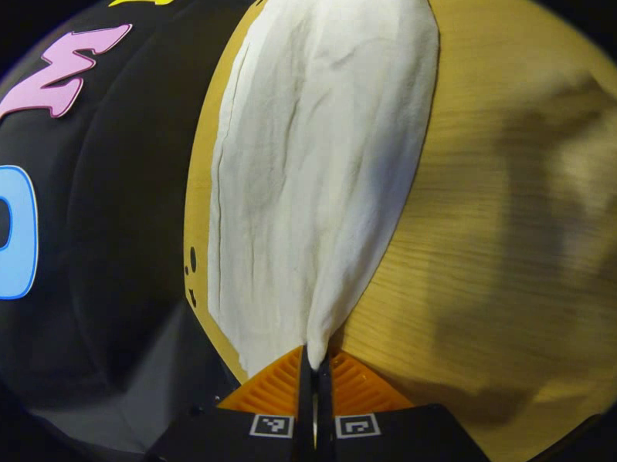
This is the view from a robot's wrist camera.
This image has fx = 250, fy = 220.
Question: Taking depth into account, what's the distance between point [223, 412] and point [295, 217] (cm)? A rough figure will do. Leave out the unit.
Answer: 13

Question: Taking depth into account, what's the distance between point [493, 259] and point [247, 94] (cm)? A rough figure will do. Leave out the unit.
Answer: 27

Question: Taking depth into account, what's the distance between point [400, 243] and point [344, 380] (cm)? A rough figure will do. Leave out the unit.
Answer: 8

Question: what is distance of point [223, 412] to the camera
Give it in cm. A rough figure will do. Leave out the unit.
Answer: 6

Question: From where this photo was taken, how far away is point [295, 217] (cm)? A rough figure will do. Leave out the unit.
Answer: 15

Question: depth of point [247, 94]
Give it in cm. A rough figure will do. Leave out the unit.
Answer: 22

